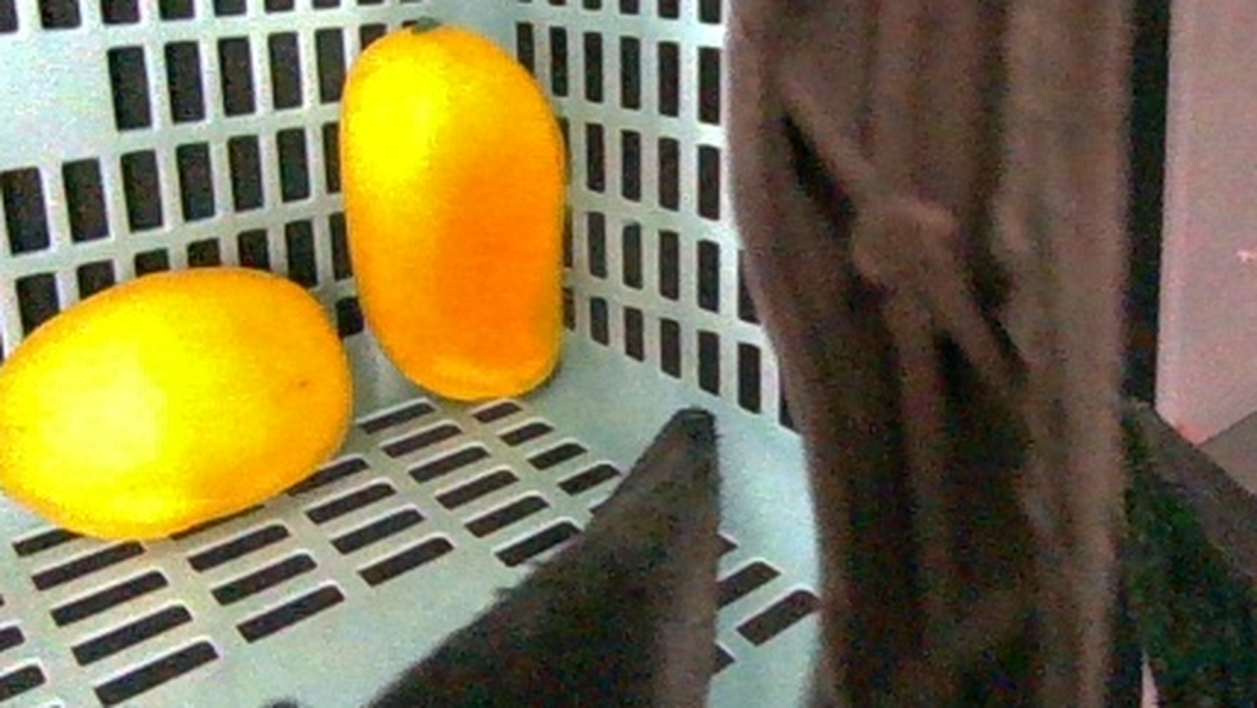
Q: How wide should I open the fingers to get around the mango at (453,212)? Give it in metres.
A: Maybe 0.060m.
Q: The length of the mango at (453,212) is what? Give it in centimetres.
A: 10.9cm end to end.
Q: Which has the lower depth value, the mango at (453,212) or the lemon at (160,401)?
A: The lemon is in front.
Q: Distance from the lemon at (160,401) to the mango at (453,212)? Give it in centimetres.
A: approx 8.4cm
